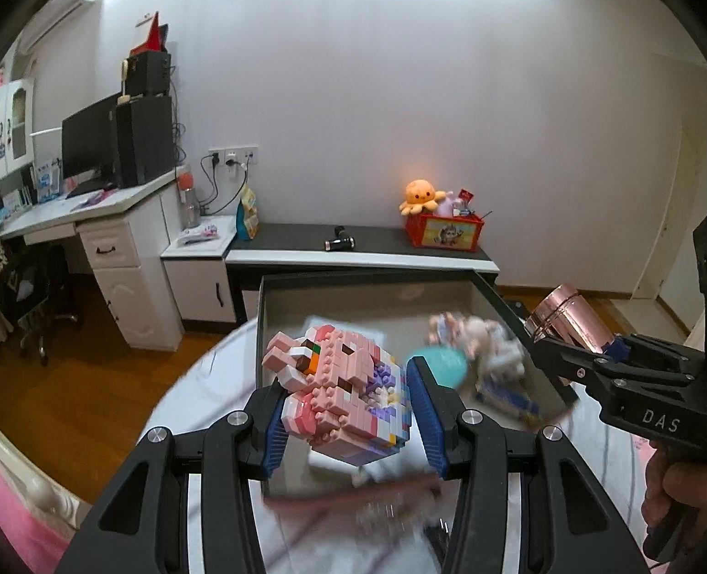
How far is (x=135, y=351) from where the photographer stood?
1049 mm

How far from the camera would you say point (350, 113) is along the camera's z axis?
1.074 meters

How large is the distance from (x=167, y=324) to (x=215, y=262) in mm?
381

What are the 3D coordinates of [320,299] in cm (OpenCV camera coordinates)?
(-3.9, 1.4, 33.1)

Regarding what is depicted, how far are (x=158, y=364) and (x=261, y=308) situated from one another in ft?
3.769

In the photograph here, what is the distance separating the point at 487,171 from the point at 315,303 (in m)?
1.331

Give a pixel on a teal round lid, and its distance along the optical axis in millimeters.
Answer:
(438,365), 244 millimeters

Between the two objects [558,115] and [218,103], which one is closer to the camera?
[218,103]

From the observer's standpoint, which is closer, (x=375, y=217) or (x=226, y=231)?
(x=226, y=231)

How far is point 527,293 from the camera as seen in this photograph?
170.7 centimetres

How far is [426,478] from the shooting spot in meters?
0.149

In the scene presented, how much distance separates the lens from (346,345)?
4.00 inches

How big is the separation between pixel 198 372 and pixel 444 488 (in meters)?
0.257

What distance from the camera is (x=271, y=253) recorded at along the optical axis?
108.6 centimetres

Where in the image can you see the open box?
(497, 302)

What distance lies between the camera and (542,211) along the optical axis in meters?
1.386

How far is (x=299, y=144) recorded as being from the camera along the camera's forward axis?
113.6cm

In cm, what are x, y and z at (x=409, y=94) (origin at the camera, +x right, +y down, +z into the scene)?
(25.2, -86.1, 103.0)

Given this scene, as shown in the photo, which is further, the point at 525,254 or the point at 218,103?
the point at 525,254
